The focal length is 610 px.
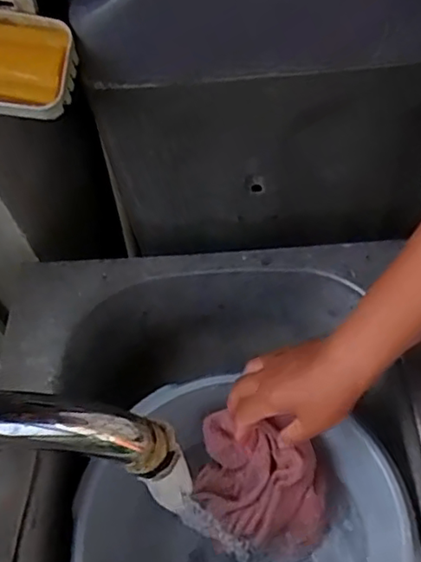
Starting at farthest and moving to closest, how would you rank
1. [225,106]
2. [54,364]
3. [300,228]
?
[300,228]
[54,364]
[225,106]

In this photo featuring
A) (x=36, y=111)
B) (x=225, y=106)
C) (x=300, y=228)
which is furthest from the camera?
(x=300, y=228)

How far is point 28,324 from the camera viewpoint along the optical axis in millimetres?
621

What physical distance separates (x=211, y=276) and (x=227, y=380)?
0.360ft

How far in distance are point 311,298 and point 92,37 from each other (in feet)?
1.12

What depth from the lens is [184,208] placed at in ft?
2.13

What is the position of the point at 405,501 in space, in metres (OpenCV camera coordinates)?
(0.164, 0.186, 0.523)

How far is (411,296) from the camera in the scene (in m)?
0.44

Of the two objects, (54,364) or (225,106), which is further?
(54,364)

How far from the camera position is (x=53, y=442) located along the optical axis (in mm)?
257

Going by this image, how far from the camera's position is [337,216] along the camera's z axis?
658mm

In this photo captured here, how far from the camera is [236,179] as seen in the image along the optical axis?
0.62 m

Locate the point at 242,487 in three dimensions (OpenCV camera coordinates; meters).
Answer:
(0.031, 0.201, 0.601)

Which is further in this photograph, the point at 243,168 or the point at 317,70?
the point at 243,168

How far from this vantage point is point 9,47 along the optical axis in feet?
1.56

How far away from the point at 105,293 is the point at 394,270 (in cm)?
30.4

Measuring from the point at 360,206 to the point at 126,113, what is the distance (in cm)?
26.2

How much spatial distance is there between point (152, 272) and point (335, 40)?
290 millimetres

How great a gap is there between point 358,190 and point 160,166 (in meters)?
0.20

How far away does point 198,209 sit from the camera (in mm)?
652

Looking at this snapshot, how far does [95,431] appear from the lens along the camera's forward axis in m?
0.27

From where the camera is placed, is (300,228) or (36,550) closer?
(36,550)

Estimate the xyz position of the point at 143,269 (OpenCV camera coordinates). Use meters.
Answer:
(-0.071, -0.012, 0.641)
